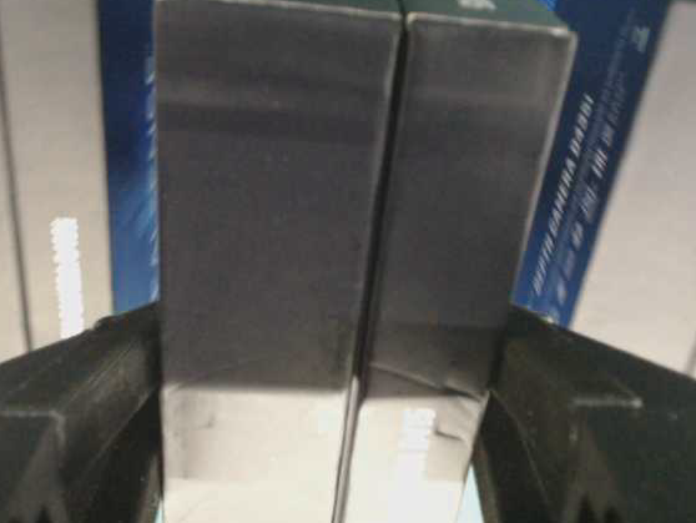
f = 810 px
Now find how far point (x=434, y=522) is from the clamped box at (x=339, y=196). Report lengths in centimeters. 6.8 cm
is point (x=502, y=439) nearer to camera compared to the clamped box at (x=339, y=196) no
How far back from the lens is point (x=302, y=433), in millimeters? 129 mm
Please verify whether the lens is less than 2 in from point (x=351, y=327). no
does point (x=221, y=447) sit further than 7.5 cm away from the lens yes
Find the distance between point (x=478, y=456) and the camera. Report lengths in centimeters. 13.8 cm
